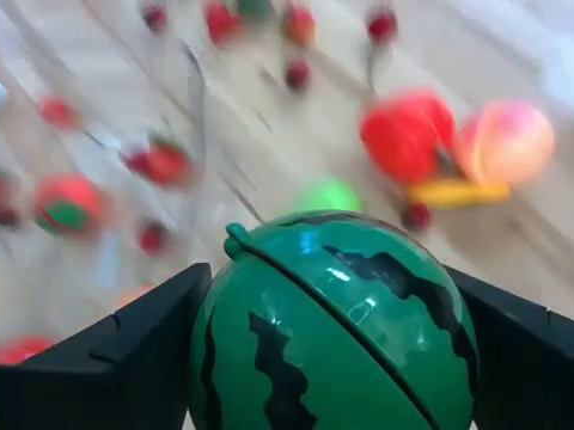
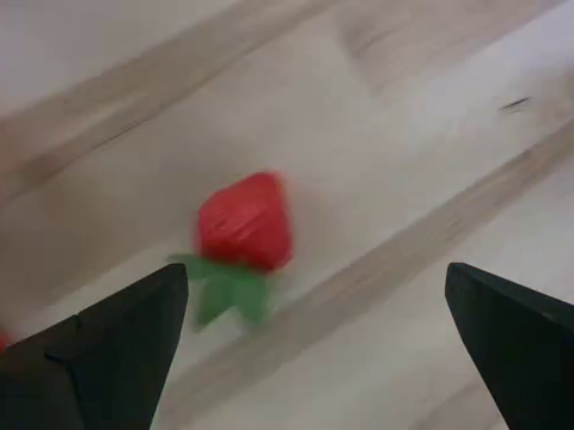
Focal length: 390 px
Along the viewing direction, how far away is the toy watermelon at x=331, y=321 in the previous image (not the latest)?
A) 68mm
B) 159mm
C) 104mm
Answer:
A
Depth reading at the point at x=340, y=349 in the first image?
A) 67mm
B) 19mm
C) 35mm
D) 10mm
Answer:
A
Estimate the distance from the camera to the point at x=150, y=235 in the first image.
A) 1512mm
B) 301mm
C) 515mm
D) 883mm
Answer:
B
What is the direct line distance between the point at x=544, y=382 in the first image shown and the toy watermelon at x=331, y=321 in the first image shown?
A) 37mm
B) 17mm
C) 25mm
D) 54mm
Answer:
A
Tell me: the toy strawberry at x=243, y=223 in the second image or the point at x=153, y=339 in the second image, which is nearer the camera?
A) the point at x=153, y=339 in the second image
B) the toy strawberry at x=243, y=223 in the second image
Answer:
A
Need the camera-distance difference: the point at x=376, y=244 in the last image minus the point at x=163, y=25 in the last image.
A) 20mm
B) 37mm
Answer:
A
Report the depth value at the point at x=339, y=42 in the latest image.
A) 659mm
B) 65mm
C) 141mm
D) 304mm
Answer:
C
